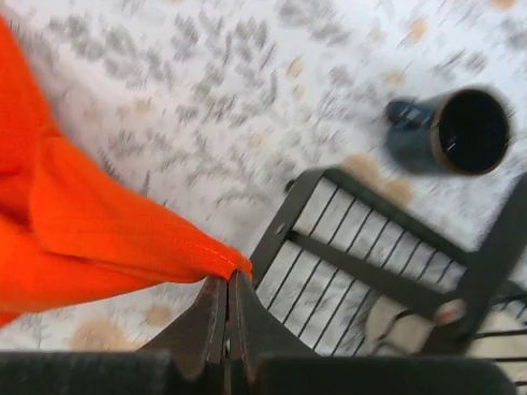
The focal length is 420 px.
To group a napkin with the dark mug, which side of the photo, left or right, should it be placed on?
=> Right.
Should the operator aim the camera further left or right to push the dark mug out of the frame sooner?
=> Left.
